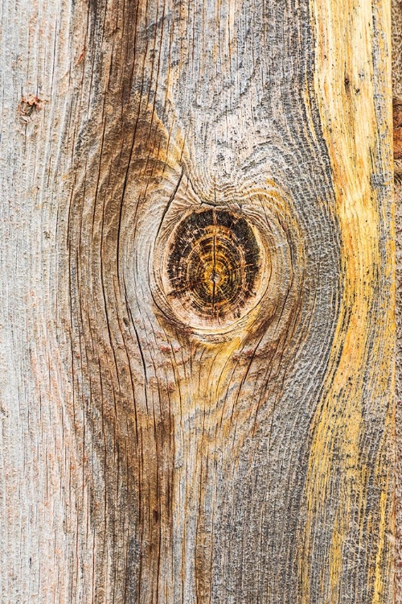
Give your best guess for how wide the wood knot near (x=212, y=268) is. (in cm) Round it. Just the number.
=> 3
